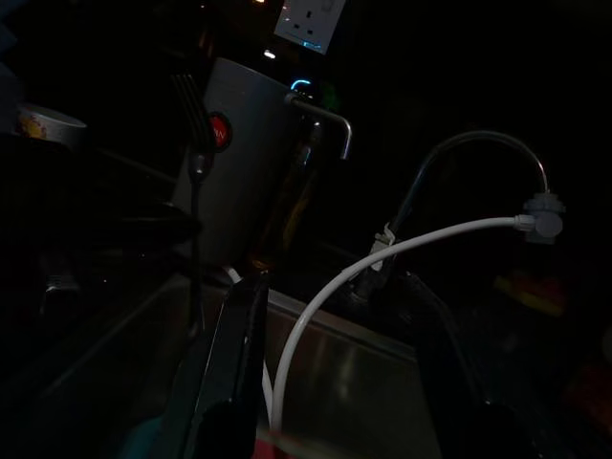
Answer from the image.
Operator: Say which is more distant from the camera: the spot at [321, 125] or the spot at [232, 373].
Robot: the spot at [321, 125]
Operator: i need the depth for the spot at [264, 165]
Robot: 47cm
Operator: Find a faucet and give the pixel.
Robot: [446, 144]
